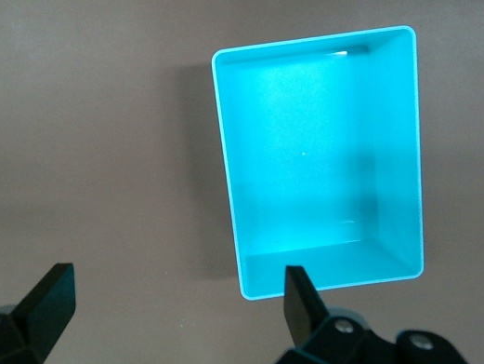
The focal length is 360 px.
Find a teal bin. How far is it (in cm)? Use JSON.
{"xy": [319, 113], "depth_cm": 51.9}
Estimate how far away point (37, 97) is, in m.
0.516
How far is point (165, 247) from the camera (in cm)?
55.4
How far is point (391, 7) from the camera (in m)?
0.499
